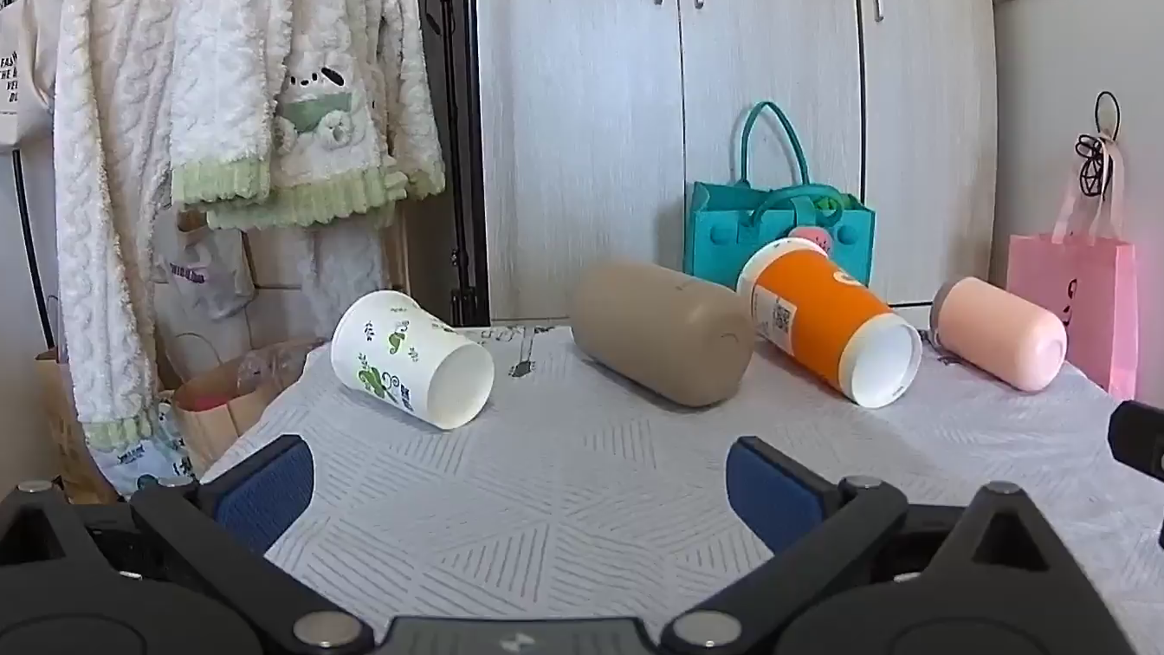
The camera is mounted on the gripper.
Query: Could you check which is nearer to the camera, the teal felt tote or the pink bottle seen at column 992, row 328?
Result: pink bottle
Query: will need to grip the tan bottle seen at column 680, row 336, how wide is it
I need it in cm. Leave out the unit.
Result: 7.1
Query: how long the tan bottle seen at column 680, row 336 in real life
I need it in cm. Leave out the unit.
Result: 12.1
